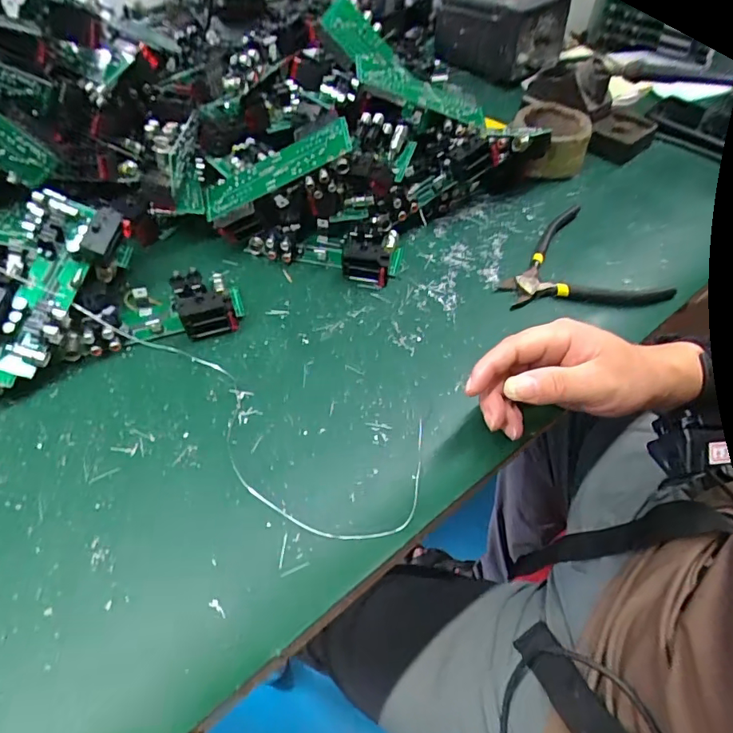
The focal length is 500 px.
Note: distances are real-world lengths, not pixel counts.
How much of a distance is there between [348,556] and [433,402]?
13.1cm

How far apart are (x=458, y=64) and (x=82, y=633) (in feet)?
2.376

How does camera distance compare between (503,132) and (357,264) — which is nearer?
(357,264)

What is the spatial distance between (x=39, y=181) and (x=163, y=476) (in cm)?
30.9

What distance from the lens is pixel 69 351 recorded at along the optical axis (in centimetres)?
38.9

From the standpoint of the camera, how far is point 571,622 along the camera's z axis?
44.9 cm

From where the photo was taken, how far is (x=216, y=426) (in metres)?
0.364

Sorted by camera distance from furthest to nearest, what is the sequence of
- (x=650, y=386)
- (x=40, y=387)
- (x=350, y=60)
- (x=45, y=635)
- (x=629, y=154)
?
(x=629, y=154) → (x=350, y=60) → (x=40, y=387) → (x=650, y=386) → (x=45, y=635)

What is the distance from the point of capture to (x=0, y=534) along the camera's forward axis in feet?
1.036

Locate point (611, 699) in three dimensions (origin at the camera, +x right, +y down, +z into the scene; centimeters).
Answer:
(17.7, 24.2, 36.6)

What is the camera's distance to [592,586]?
44.9cm

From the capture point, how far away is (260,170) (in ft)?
1.445

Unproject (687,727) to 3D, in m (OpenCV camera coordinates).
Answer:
(0.184, 0.206, 0.289)

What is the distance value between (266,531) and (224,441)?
0.243ft

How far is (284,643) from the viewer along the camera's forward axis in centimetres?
27.5

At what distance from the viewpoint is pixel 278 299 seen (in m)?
0.440

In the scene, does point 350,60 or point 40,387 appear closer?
point 40,387

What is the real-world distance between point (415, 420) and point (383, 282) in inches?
5.46

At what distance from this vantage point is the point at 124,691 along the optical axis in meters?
0.266

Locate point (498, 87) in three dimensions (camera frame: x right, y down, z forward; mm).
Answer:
(175, -370, 669)

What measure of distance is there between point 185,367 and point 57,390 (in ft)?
0.309

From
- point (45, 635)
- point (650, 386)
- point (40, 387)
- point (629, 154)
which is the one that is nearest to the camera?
point (45, 635)
